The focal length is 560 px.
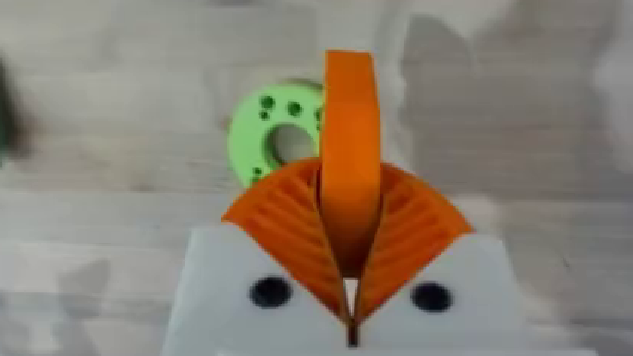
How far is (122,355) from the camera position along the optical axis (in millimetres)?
492

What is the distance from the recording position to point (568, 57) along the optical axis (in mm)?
338

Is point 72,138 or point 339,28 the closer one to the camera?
point 339,28

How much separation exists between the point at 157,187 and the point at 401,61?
0.695 ft

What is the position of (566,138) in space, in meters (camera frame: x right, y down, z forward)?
(0.161, -0.026, 0.352)

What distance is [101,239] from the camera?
0.466 metres

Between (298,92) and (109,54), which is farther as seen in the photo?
(109,54)

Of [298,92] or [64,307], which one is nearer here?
[298,92]

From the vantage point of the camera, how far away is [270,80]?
15.40 inches

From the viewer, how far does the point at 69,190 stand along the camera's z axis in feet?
1.512

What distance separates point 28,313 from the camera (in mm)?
507

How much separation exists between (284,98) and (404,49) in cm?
8.6

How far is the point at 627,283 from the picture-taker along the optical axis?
36.7cm

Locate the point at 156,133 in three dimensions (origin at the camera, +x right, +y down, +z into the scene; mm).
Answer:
(-121, -34, 426)

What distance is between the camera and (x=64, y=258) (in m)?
0.481

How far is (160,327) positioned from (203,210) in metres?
0.114

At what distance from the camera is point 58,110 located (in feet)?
1.452

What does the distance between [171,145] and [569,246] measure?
0.293m

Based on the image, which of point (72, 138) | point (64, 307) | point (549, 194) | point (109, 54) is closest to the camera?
point (549, 194)

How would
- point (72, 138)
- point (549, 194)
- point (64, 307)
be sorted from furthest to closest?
1. point (64, 307)
2. point (72, 138)
3. point (549, 194)

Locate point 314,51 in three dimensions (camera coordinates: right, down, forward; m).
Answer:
(-0.001, -0.087, 0.378)

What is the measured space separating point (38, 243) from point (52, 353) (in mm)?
103

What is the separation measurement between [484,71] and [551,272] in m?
0.145
